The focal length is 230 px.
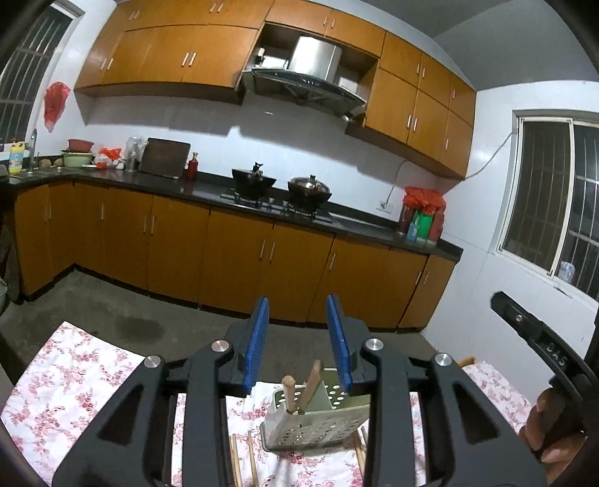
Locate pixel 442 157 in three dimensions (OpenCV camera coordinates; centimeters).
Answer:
(119.1, -70.9, 154.9)

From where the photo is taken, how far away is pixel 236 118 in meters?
1.584

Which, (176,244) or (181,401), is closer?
(181,401)

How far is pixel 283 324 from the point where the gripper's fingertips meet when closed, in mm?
1529

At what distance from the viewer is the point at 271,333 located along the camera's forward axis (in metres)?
1.426

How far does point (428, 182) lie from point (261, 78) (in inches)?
69.69

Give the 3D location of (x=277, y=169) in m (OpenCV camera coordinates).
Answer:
(-0.170, -0.579, 1.750)

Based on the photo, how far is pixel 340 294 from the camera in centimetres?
151.7

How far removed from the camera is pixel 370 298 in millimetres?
1569

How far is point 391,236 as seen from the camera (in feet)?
5.407

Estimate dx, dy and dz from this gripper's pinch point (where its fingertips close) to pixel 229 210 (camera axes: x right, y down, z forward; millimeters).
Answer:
(-388, -218, 1113)

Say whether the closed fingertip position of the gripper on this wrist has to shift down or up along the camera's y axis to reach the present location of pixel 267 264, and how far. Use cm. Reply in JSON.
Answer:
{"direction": "down", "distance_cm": 9.1}

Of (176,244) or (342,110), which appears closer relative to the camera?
(176,244)

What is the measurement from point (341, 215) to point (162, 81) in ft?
5.818

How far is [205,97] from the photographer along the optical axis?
143.4cm

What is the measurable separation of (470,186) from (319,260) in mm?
1515

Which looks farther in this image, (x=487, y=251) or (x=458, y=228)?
(x=458, y=228)

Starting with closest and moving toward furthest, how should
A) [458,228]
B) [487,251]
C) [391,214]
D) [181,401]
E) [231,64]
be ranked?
[181,401]
[231,64]
[487,251]
[458,228]
[391,214]

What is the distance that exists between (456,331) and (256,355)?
1.992m

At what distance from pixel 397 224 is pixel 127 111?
2.712 metres

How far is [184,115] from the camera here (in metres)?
1.496

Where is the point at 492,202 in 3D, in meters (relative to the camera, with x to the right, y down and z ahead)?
(1.531, -0.319, 1.329)

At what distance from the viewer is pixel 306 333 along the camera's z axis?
1.526m

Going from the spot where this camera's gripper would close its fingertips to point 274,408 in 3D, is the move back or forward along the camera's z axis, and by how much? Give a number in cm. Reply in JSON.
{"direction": "forward", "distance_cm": 9.2}

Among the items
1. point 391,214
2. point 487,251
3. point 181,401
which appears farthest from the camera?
point 391,214

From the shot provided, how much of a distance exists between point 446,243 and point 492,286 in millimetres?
634

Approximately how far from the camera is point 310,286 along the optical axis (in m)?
1.467
